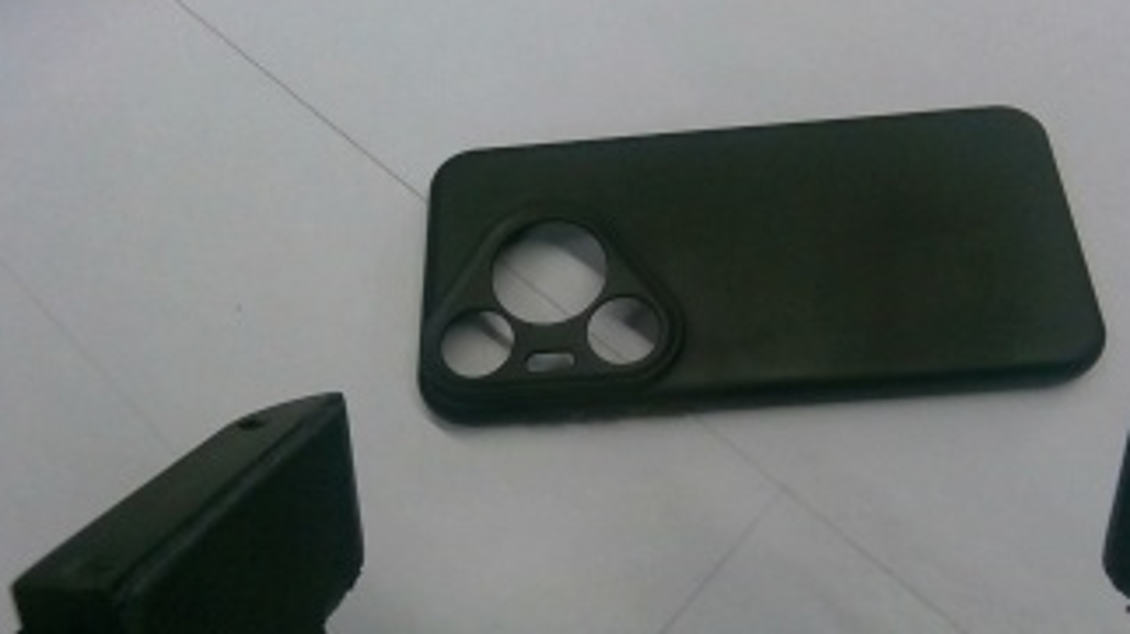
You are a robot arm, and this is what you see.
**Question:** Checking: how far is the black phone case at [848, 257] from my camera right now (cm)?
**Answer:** 19.0

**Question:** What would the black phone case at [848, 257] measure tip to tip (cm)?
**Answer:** 16.4

